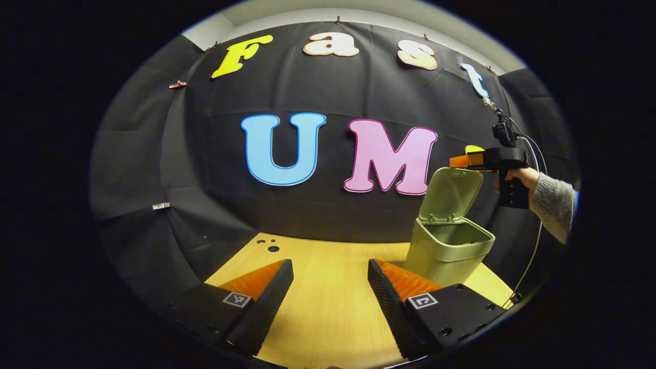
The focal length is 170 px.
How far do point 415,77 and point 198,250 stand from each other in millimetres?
1381

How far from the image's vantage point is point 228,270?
1.523ft

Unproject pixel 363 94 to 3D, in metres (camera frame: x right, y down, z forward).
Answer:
(0.133, -0.390, 0.494)

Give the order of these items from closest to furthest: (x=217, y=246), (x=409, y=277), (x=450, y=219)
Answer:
1. (x=409, y=277)
2. (x=450, y=219)
3. (x=217, y=246)

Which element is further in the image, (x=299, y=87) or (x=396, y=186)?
(x=396, y=186)

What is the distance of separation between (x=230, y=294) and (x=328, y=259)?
1.966 ft

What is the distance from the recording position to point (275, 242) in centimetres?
72.0

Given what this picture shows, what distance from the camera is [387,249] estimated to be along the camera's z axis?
2.200 feet

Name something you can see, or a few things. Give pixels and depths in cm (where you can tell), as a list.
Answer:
- bare wooden table (328, 307): 35.4 cm
- grey knit sleeve (553, 202)
- garbage bin (450, 250): 24.8 cm

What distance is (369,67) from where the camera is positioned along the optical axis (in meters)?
0.458

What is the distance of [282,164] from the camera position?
1.918 ft

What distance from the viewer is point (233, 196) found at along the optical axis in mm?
643

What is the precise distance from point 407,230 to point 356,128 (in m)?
0.535

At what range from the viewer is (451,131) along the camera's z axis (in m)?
0.517

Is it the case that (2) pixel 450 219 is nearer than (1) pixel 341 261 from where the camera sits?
Yes

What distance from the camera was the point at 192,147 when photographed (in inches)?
21.63

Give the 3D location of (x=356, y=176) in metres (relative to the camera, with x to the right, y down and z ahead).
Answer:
(0.107, -0.053, 0.586)

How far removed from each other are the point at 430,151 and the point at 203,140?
3.162 ft
